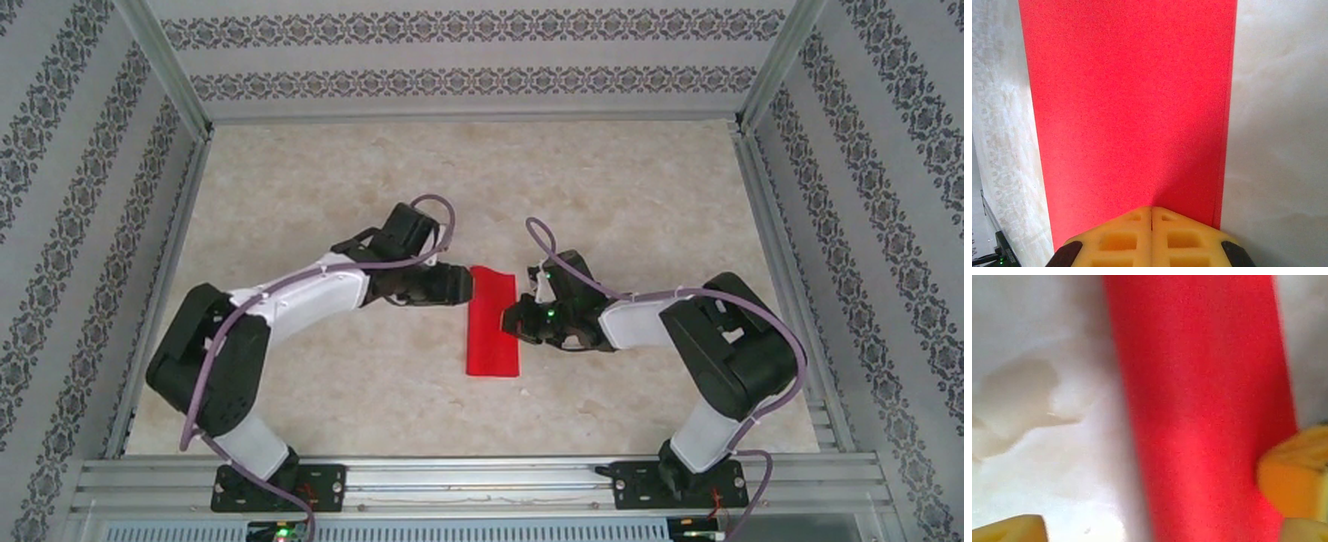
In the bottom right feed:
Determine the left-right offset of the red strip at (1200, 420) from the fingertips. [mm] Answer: right: 14 millimeters
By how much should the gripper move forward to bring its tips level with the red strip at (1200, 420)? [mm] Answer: 67 millimeters
